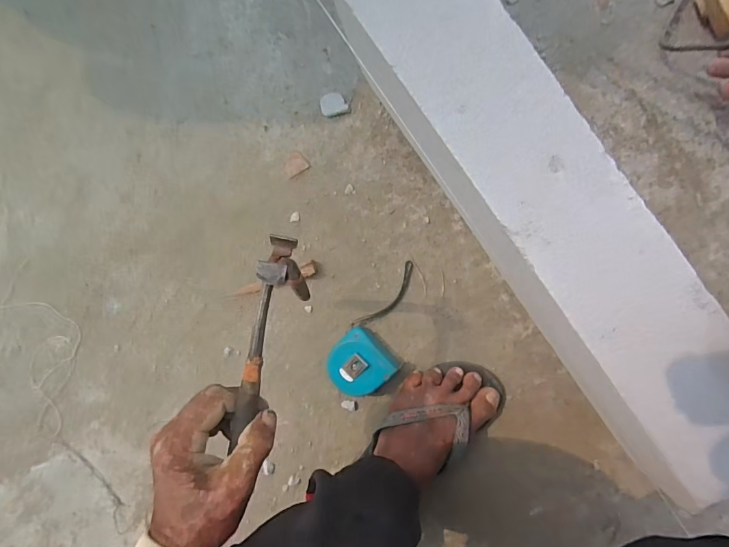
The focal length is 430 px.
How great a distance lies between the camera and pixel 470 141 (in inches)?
13.83

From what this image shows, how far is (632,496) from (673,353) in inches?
11.83

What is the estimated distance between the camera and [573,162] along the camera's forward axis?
33.9cm

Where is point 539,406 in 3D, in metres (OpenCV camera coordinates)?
(0.221, 0.168, 0.544)

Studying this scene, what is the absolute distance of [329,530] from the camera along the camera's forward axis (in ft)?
0.718

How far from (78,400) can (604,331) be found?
71.1 centimetres

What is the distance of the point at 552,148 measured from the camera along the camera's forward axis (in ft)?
1.117

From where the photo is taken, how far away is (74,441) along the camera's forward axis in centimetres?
65.5

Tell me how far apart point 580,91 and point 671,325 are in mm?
323

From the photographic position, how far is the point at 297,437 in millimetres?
597

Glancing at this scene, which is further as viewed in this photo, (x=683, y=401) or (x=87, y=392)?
(x=87, y=392)

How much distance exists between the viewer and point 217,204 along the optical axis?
608mm

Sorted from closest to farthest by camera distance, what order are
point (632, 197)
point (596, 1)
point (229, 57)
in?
point (632, 197)
point (596, 1)
point (229, 57)

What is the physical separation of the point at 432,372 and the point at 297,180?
310 mm

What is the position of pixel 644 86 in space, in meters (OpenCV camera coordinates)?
(0.332, -0.222, 0.509)

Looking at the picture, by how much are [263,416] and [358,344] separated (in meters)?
0.224

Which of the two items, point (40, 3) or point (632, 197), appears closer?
point (632, 197)

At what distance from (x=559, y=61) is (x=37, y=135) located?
2.448 feet

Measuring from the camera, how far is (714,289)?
0.499 meters

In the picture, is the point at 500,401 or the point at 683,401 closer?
the point at 683,401

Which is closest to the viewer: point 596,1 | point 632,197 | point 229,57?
point 632,197

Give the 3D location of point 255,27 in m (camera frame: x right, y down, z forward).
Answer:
(-0.149, -0.338, 0.588)

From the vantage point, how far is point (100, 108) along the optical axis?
636 millimetres
